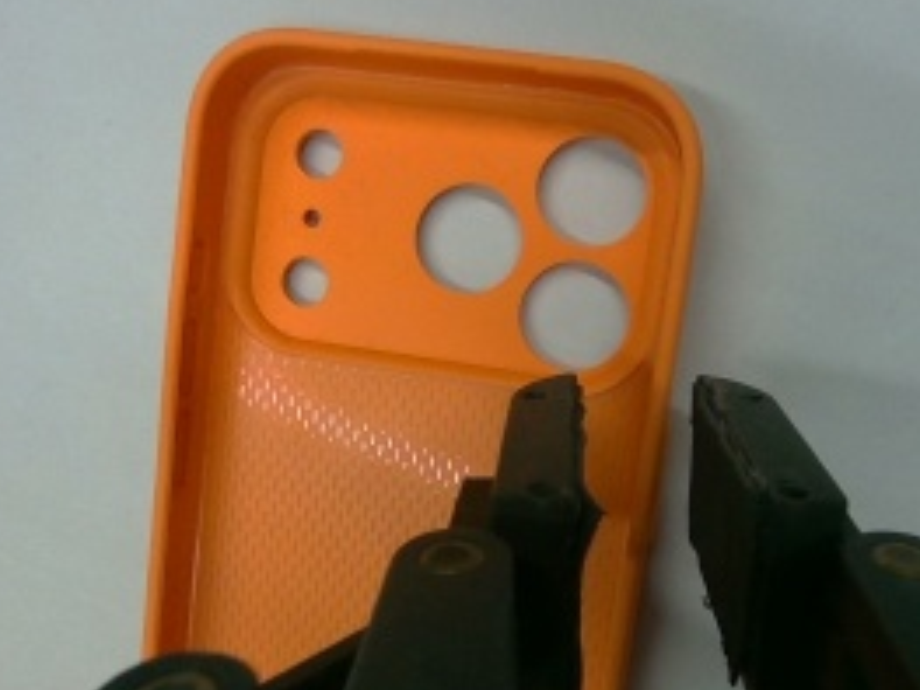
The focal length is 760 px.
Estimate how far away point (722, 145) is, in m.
0.115
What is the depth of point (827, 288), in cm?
11.5
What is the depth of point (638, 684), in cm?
12.1
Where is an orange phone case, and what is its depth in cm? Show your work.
Pixel: (334, 401)
Opposite edges: (167, 379), (659, 450)
Apparent span = √((659 − 167)² + (450 − 379)²) = 497 px
Actual span ≈ 7.5 cm
Depth = focal length × actual span / apparent span = 760 × 7.5 / 497 = 11.5 cm
